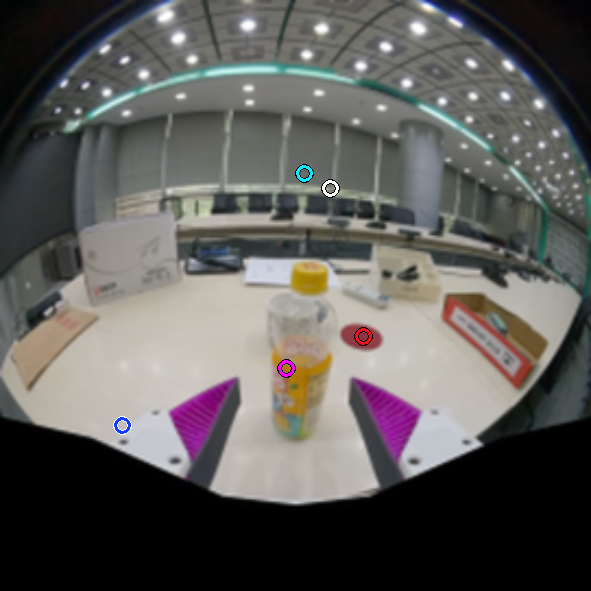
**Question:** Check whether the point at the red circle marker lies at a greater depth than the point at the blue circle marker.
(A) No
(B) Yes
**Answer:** (B)

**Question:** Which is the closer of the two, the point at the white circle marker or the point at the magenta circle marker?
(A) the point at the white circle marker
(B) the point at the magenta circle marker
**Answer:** (B)

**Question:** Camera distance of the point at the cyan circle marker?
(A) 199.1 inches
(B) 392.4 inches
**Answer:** (A)

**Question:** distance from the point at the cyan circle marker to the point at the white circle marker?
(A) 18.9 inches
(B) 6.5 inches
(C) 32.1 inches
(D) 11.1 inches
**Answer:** (C)

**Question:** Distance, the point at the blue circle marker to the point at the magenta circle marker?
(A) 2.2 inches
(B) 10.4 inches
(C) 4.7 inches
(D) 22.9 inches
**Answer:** (B)

